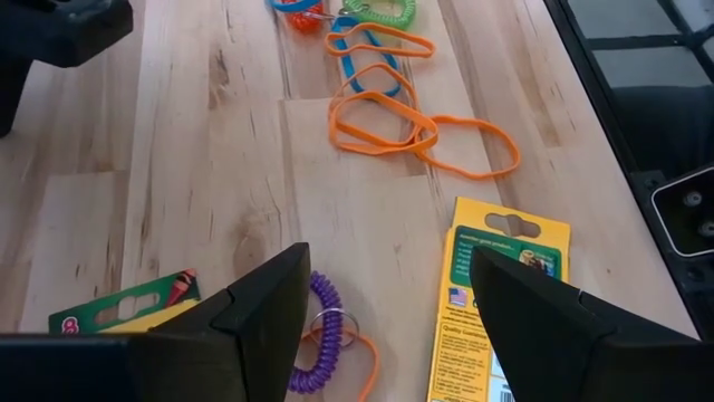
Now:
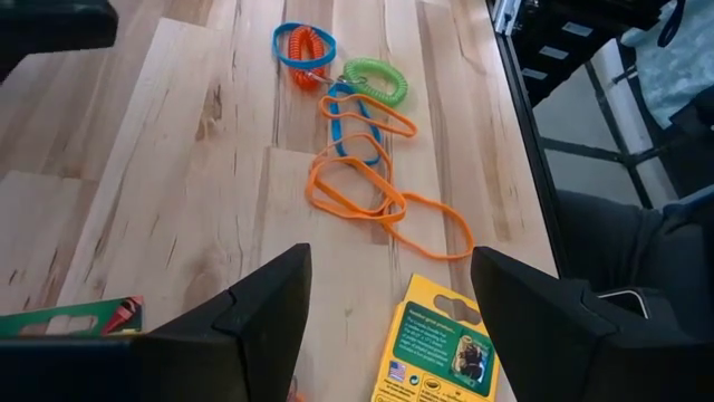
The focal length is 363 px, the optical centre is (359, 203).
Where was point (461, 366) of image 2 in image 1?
hidden
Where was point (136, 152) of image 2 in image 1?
[156, 134]
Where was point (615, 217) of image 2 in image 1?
[683, 102]
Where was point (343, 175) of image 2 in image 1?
[365, 112]
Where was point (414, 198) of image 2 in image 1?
[445, 120]
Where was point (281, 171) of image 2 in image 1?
[300, 122]
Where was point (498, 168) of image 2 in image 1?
[533, 68]
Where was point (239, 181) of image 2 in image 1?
[260, 141]
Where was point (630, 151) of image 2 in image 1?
[693, 29]
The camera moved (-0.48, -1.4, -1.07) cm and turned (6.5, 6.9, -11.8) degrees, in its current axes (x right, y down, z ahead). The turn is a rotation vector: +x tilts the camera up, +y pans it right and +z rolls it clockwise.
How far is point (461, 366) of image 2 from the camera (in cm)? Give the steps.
In image 1: hidden, so can't triangulate
Depth ≈ 20.9 cm
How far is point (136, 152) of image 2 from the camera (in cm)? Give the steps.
In image 1: (156, 134)
Lens distortion: small
Without the rotation = (156, 134) rotated by (-6.5, -6.9, 11.8) degrees = (116, 126)
Disparity in y = 126 - 152 = -26 px
Pixels from centre = 126 - 203 = -77 px
Depth = (focal length × move down - pixels from centre × move ahead) / disparity = (363 × (-1.4) - (-77) × (-1.07)) / (-26) = (-508.2 - 82.39) / (-26) = -590.59 / (-26) = 22.7 cm
